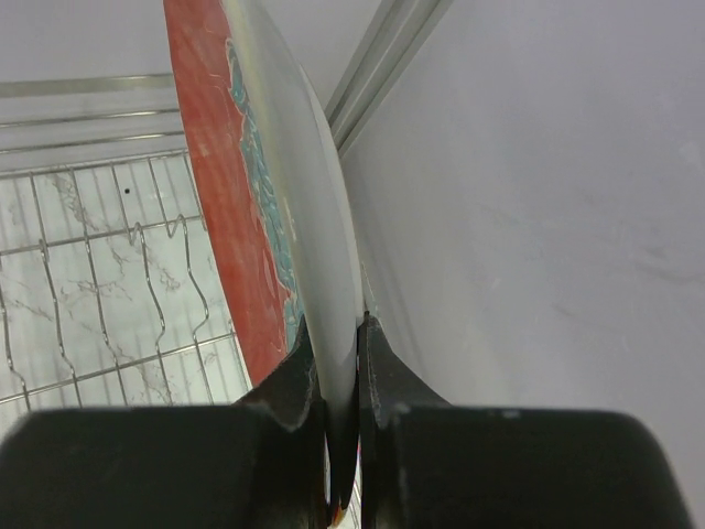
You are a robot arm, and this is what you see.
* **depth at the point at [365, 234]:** 470 millimeters.
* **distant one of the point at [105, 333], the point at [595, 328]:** The point at [105, 333].
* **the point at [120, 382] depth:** 354 millimeters.
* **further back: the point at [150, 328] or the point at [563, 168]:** The point at [150, 328].
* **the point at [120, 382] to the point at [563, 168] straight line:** 362 millimeters.
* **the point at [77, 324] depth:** 355 millimeters.
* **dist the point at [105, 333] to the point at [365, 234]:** 264 millimeters.
